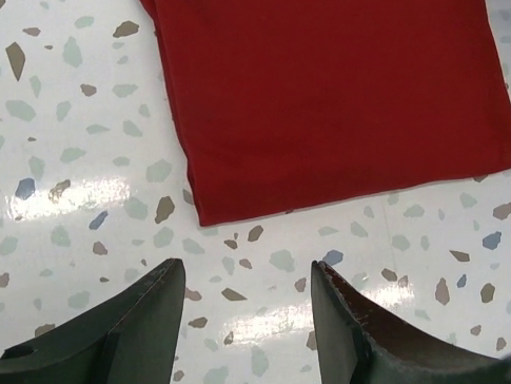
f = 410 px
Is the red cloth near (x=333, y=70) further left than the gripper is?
No.

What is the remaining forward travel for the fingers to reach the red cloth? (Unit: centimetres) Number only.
17.7

